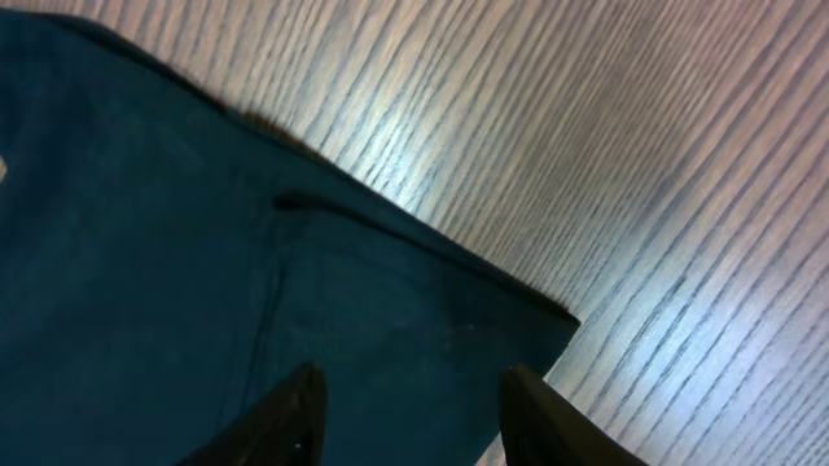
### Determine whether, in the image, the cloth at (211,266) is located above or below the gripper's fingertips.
above

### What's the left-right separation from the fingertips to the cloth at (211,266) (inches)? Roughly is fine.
4 inches to the left

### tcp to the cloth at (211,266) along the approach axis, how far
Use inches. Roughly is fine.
5 inches

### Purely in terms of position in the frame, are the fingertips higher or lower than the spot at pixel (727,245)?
lower

